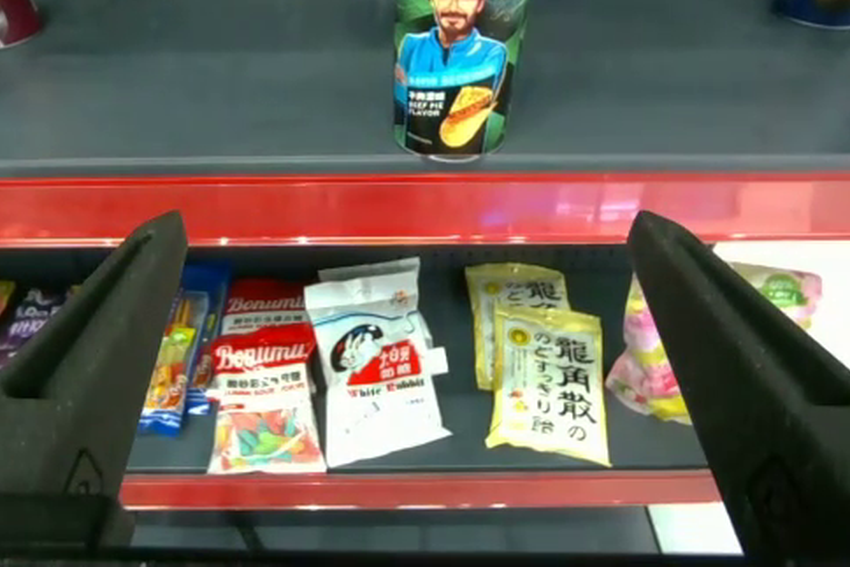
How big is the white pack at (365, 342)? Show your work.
Actual size ≈ 21.0 cm
Edge pixels: (352, 280), (389, 452)
Size in the image = sqrt((389 - 352)^2 + (452 - 280)^2) = 176 px
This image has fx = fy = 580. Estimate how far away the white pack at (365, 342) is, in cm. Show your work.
Distance from the camera = focal length * actual size / size in the image = 580 * 21.0 / 176 = 69.2 cm
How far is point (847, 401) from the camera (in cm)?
7.8
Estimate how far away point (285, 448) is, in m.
0.641
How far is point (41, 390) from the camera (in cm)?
8.1
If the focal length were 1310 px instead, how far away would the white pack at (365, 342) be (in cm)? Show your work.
Distance from the camera = focal length * actual size / size in the image = 1310 * 21.0 / 176 = 156.3 cm
